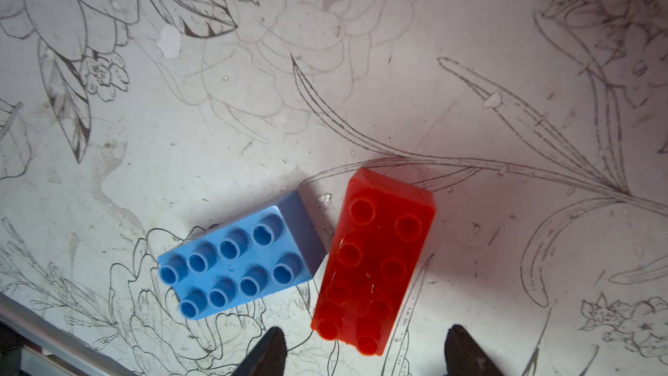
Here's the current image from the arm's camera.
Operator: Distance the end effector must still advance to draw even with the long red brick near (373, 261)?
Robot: 0.015m
